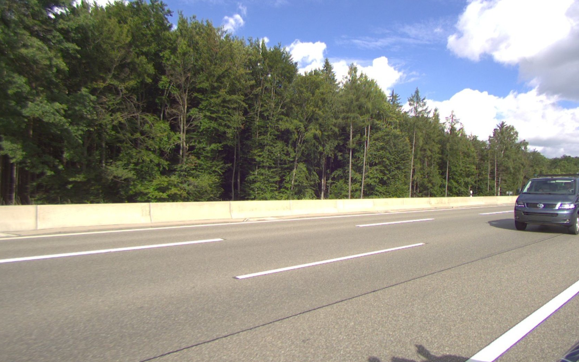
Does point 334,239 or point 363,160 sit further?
point 363,160

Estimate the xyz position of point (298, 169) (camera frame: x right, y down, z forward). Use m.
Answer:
(1.28, -1.69, 51.56)

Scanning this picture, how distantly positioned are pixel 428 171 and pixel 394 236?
7375cm

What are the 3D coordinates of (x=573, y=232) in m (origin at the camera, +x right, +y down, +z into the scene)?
(9.89, 1.72, 11.82)

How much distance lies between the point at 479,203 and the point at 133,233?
3056cm

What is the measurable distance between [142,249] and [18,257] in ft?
7.59

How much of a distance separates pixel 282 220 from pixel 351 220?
3.12 metres

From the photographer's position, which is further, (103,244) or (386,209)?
(386,209)

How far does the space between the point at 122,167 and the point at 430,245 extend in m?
37.1

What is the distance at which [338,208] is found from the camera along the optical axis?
2001 centimetres

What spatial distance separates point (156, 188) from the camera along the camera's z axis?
1399 inches

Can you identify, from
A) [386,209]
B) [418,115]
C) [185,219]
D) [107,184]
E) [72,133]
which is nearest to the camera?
[185,219]

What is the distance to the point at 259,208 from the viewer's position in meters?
16.6

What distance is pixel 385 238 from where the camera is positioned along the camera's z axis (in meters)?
10.1

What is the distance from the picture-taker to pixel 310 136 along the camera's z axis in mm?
49951

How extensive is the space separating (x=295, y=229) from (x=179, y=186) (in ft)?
90.6

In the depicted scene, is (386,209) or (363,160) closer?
(386,209)

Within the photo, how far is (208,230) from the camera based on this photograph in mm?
11726

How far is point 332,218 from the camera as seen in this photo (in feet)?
53.7

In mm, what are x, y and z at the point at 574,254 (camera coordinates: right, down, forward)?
(6572, 1637, 7831)

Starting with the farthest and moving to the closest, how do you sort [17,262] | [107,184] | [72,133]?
[107,184]
[72,133]
[17,262]

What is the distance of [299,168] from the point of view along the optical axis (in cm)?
5547

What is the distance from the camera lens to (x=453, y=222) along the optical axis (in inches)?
583
